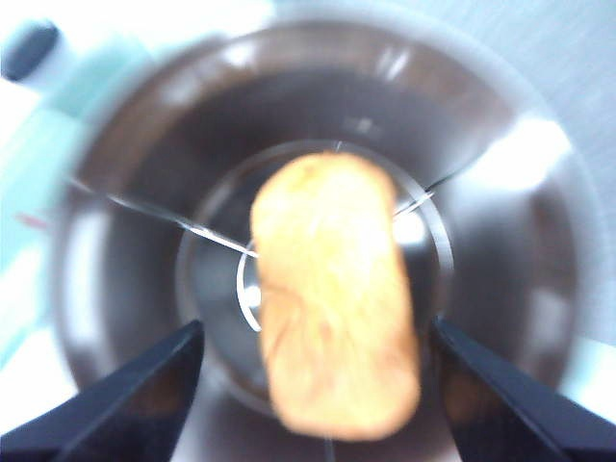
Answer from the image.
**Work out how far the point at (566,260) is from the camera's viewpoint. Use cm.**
13 centimetres

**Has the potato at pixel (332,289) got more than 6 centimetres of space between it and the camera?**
yes

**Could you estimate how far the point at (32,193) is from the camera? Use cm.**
17 centimetres

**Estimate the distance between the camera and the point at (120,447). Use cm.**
8 centimetres

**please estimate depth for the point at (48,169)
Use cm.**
17 centimetres

